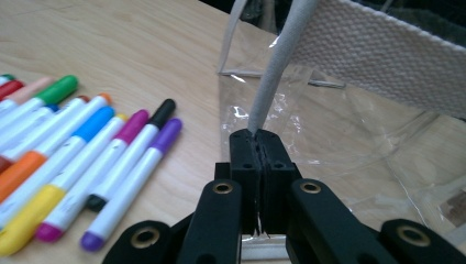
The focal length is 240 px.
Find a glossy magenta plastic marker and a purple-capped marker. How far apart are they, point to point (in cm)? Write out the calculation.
Glossy magenta plastic marker: at (60, 218), depth ≈ 16.1 cm
Purple-capped marker: at (102, 227), depth ≈ 16.2 cm
Offset across the image ≈ 2.8 cm
Depth offset = 16.2 - 16.1 = 0.1 cm
Distance = √(offset across the image² + depth offset²) = √(2.8² + 0.1²) = 2.8 cm
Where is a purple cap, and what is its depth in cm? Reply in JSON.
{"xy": [126, 134], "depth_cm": 21.8}
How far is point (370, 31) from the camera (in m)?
0.09
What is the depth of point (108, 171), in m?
0.19
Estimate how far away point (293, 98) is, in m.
0.32
